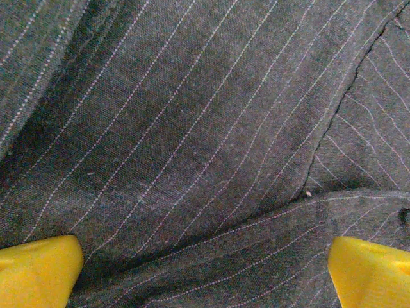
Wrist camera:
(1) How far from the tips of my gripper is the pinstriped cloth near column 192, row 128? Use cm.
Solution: 4.5 cm.
